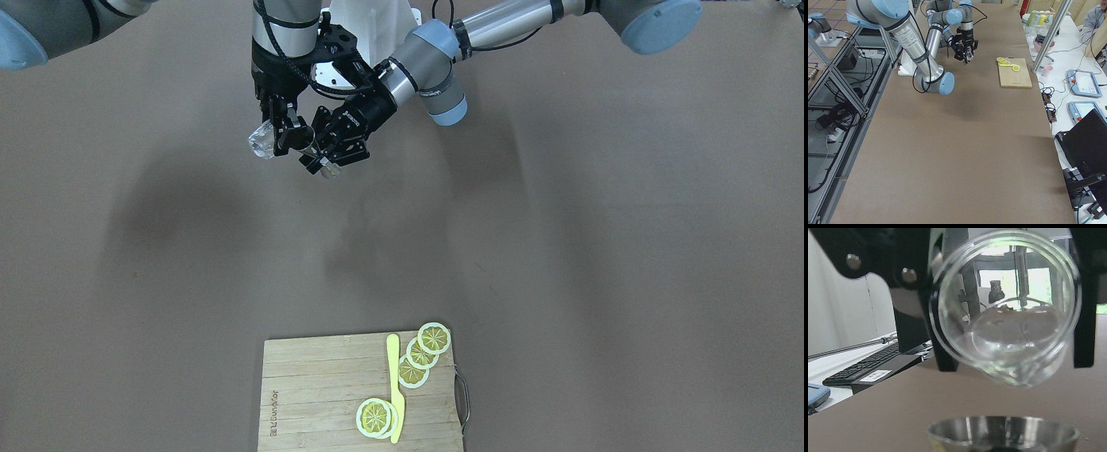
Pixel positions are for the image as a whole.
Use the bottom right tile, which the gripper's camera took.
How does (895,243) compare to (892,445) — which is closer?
(895,243)

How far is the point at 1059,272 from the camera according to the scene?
0.14m

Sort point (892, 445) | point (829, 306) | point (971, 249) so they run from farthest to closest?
point (829, 306) → point (892, 445) → point (971, 249)

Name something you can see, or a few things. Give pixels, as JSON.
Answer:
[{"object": "clear glass beaker", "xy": [1003, 323]}]

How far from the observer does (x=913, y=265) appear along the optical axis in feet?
0.45

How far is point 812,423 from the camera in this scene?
2.192 feet

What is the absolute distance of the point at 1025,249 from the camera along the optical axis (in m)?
0.14

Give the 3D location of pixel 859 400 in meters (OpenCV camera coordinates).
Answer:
(-0.196, 0.121, 0.744)

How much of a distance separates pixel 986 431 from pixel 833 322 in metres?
2.61

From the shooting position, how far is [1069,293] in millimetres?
141

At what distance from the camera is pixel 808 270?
258.6 cm

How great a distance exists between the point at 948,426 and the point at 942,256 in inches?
2.82

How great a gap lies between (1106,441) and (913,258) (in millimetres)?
449

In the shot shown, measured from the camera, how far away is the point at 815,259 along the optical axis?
251.8 centimetres

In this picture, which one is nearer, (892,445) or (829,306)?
(892,445)

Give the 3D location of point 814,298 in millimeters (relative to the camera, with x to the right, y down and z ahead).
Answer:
(-996, -289, 2632)

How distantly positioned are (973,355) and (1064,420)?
1.475 ft

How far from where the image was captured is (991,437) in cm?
15.6
